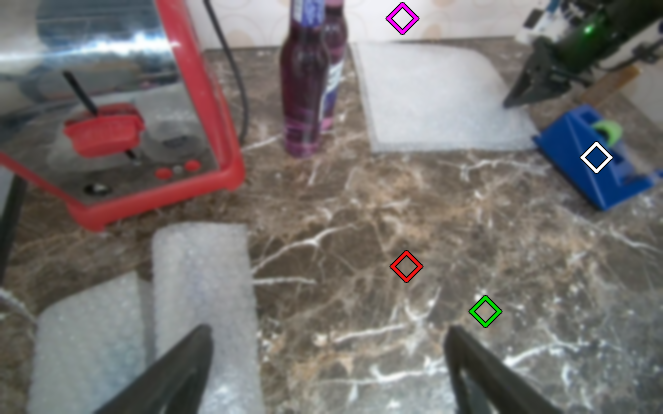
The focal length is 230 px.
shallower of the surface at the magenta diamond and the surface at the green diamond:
the surface at the green diamond
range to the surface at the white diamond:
35.7 centimetres
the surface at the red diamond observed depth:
29.4 centimetres
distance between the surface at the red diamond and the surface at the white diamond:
35.0 centimetres
